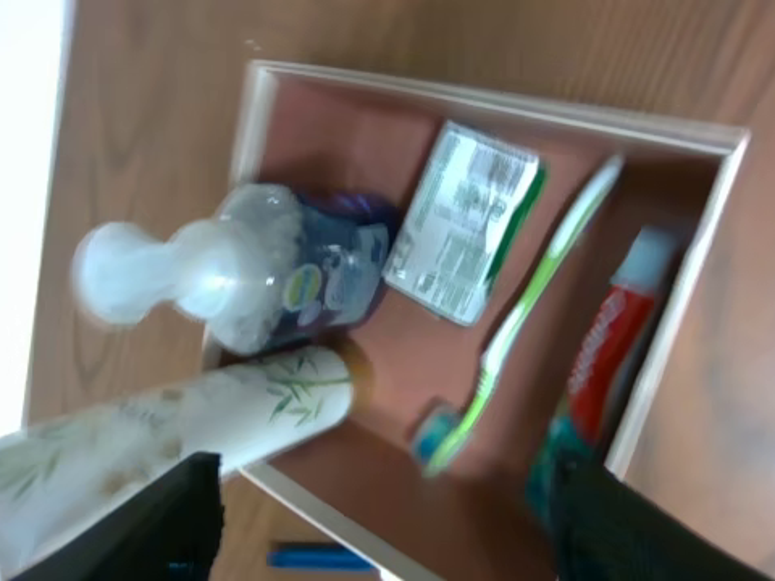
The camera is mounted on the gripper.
<question>What is the distance between the camera and the red toothpaste?
A. 8.7 inches
B. 1.9 inches
C. 3.2 inches
D. 5.3 inches</question>
<answer>A</answer>
<question>The green toothbrush — left of the gripper or not?
A. No
B. Yes</question>
<answer>A</answer>
<question>Do we move right or left to line up with the bamboo-print tube?
A. left
B. right</question>
<answer>A</answer>
<question>Compared with the jaws, is the red toothpaste on the left or the right?
A. left
B. right</question>
<answer>B</answer>
<question>Which way is the green-and-white packet, left or right of the gripper jaws?
A. left
B. right</question>
<answer>B</answer>
